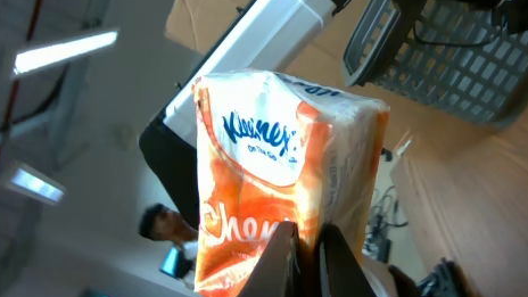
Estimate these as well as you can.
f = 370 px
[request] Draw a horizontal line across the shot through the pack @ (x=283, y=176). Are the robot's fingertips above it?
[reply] No.
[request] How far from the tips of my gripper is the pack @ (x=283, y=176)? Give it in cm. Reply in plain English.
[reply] The pack @ (x=283, y=176) sits 1.9 cm from the gripper's fingertips.
